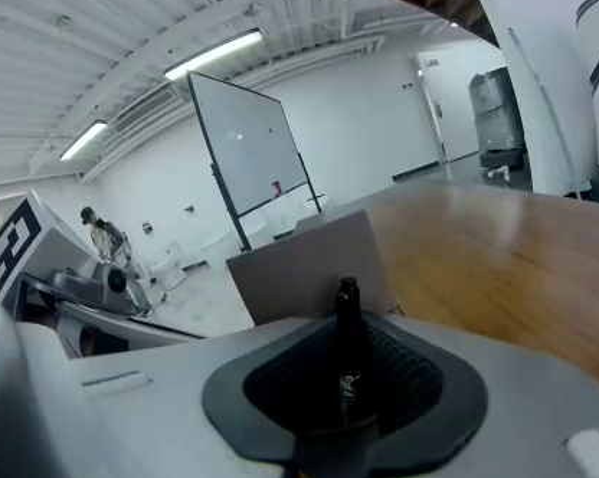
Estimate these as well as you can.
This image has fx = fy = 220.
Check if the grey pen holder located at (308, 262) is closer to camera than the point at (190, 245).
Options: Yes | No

Yes

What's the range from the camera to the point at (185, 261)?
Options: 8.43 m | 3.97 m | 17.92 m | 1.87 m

3.97 m

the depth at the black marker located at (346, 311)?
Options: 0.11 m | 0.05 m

0.11 m

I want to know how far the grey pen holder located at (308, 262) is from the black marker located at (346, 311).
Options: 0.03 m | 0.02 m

0.03 m

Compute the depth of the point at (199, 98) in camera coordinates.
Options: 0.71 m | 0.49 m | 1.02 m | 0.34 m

1.02 m

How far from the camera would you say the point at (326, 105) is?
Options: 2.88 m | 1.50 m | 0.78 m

2.88 m

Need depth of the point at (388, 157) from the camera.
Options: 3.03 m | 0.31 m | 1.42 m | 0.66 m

3.03 m

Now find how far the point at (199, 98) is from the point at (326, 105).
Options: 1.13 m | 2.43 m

2.43 m

